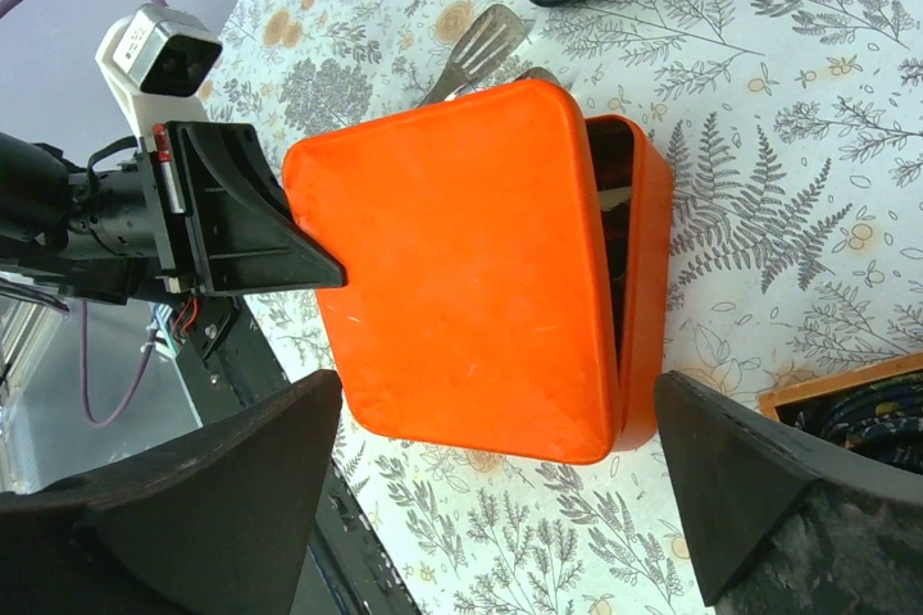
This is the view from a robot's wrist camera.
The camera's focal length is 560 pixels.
left or right for the orange box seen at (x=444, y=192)
A) left B) right
A

the fork-like utensil seen at (x=492, y=37) less than 60 cm from the end effector fingertips
A) No B) Yes
B

Would moving the gripper 10 cm in its pointing direction leave it still before the orange box?
A) No B) Yes
B

